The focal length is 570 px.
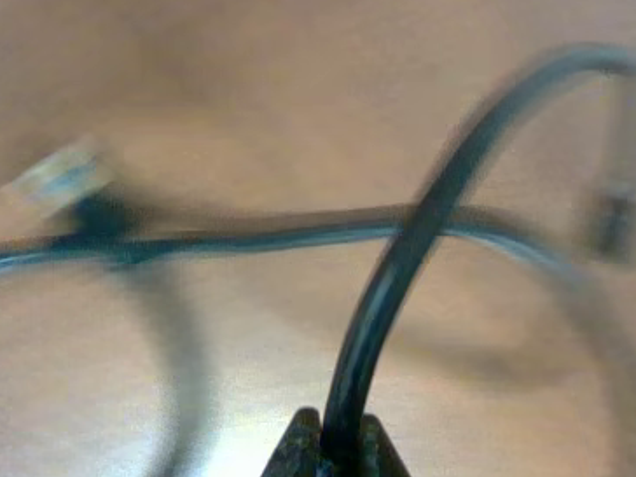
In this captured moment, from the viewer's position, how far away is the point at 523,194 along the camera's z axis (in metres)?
0.20

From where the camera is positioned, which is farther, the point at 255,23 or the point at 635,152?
the point at 635,152

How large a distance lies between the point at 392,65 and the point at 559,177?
0.255 feet

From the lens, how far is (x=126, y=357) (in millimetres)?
159

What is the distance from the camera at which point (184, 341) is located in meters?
0.16

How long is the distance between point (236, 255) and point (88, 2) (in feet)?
0.25

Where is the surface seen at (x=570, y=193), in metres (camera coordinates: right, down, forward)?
(0.095, -0.017, 0.208)

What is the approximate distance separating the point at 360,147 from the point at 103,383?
10.1cm

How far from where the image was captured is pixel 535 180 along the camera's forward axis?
0.20 meters

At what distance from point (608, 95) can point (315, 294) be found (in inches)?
5.38

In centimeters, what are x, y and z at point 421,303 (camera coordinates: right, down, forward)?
(3.5, 2.2, 19.0)

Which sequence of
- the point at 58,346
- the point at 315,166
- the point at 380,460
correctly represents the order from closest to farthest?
the point at 380,460, the point at 58,346, the point at 315,166

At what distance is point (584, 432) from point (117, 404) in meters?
0.18

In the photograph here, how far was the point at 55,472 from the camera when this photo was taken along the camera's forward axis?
0.509ft

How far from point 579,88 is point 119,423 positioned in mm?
191

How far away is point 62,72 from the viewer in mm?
148

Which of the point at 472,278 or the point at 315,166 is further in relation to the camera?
the point at 472,278

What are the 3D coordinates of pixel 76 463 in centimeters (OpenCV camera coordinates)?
(-6.6, 6.2, 15.7)

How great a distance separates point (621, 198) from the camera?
217 millimetres

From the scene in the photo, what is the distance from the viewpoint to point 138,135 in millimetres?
155

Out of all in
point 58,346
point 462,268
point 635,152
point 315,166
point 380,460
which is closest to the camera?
point 380,460

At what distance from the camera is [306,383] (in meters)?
0.18
